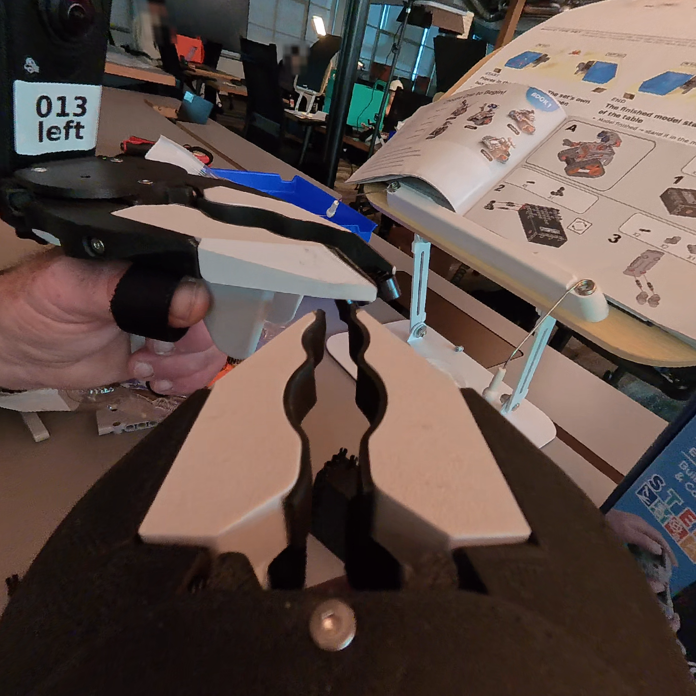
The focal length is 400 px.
Along the camera's optical axis, how much farther is point x=421, y=353 than the open instruction booklet seen at x=631, y=185? Use inches. Just the number.

7.5

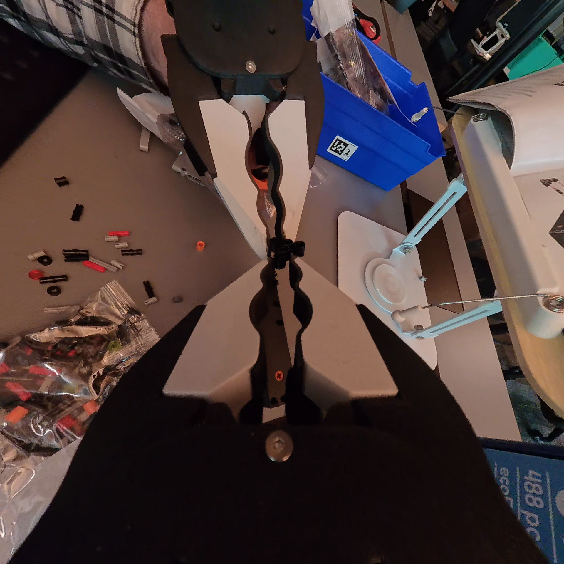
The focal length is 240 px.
Along the camera's optical axis, how much farther is the booklet seen at x=534, y=107 than point x=361, y=379? Use inches. Just the number.

4.7

